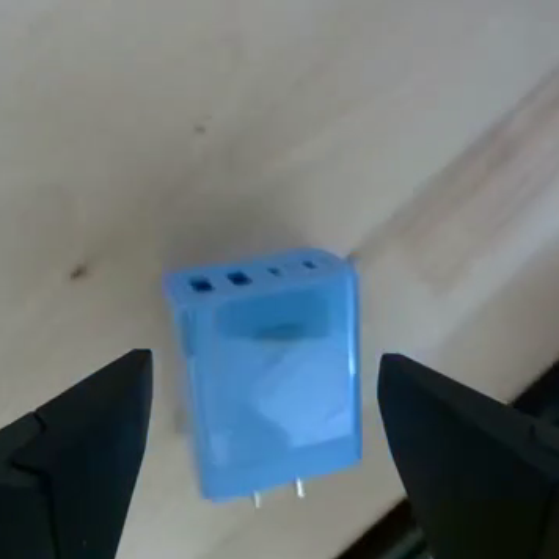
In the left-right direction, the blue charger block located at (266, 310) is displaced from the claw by 0.1 centimetres to the right.
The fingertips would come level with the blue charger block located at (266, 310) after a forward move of 0.9 centimetres.
